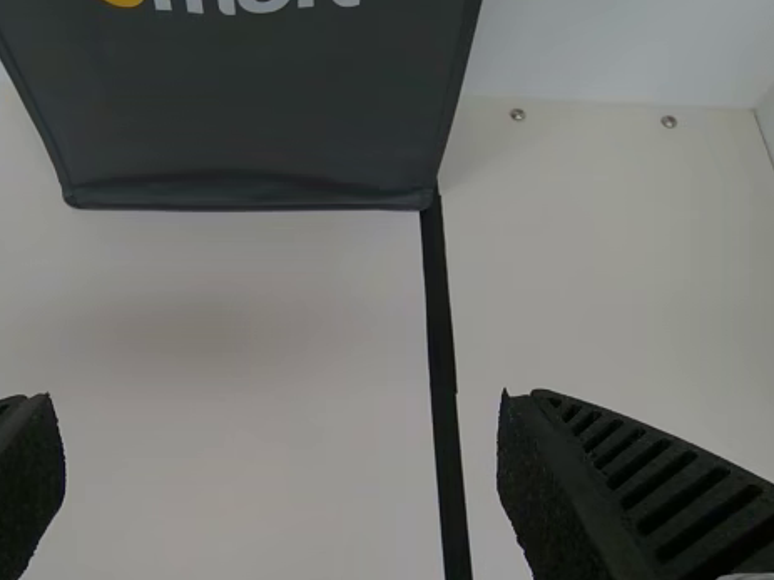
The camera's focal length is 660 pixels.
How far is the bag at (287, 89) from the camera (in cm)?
43.4
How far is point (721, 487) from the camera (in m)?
0.082
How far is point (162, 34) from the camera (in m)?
0.375
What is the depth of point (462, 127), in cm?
58.0
